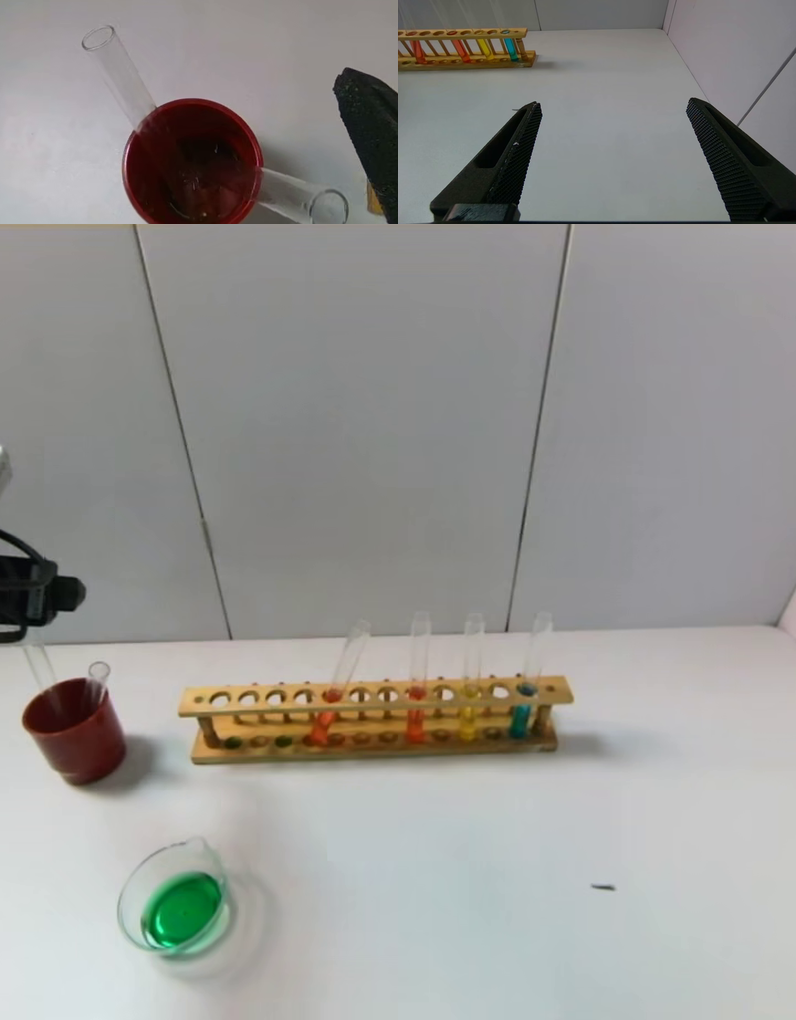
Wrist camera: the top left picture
Give the depth of the spot at pixel [192, 134] relative to the camera. Answer in centimeters. Tell me briefly.
=> The camera is 33.7 centimetres from the spot at pixel [192, 134].
Give the depth of the spot at pixel [312, 150] relative to the camera. Answer in centimeters. Tell me briefly.
=> The camera is 35.5 centimetres from the spot at pixel [312, 150].
Give the depth of the spot at pixel [279, 83] relative to the camera. Answer in centimeters. Tell me briefly.
=> The camera is 36.9 centimetres from the spot at pixel [279, 83].
Give the depth of the spot at pixel [153, 68] relative to the camera. Answer in centimeters. Tell me briefly.
=> The camera is 38.3 centimetres from the spot at pixel [153, 68].
Give the depth of the spot at pixel [186, 186] relative to the camera. Answer in centimeters. Tell me briefly.
=> The camera is 30.3 centimetres from the spot at pixel [186, 186].
